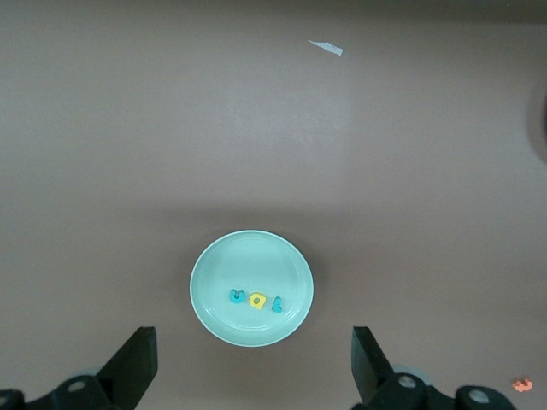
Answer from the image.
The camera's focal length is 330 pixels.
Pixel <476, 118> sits 52 centimeters from the camera.
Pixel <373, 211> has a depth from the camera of 54 centimeters.
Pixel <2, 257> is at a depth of 54 centimeters.
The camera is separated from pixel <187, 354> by 57 centimeters.
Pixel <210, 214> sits 54 centimeters from the camera.
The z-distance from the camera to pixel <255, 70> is 51 centimeters.
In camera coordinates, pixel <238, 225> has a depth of 54 centimeters.
